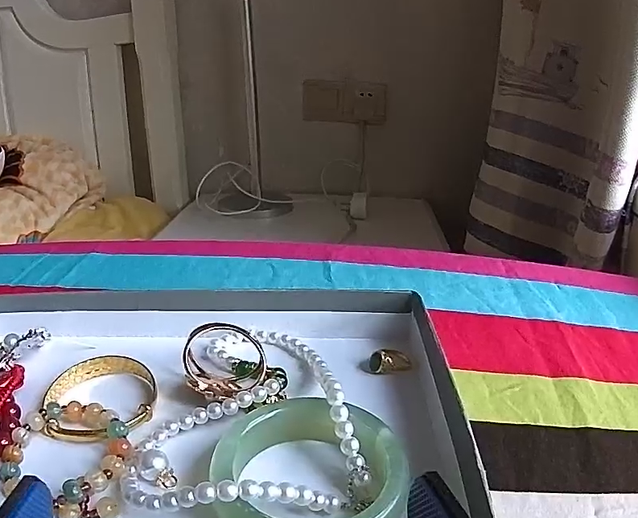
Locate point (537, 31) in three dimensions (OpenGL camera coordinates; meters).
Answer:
(0.338, 0.352, -0.643)

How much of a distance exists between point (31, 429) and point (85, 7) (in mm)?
1065

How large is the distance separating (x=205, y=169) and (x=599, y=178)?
0.81 metres

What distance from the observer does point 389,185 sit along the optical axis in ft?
3.51

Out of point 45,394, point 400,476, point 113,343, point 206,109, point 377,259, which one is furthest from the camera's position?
point 206,109

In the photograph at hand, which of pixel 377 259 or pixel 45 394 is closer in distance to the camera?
pixel 45 394

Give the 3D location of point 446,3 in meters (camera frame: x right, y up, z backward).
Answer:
(0.280, 0.533, -0.908)

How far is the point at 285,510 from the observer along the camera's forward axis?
16.7 centimetres

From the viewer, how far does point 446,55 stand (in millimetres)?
953

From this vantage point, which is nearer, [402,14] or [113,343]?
[113,343]

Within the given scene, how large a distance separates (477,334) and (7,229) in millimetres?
833

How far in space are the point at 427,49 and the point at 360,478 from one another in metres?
0.96

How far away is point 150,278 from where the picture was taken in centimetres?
36.2

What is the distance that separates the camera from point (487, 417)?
23.3 centimetres

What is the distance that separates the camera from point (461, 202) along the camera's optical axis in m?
1.07

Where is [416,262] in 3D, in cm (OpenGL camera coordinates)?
(7.9, -0.1, -40.0)

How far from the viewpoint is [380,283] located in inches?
14.34

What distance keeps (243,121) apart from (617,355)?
90.3cm

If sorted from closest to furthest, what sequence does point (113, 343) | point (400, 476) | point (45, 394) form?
point (400, 476)
point (45, 394)
point (113, 343)

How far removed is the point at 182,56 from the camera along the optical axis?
98.7 cm

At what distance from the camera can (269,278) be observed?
1.198 feet

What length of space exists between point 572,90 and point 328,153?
54.5 centimetres

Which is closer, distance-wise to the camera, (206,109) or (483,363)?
(483,363)
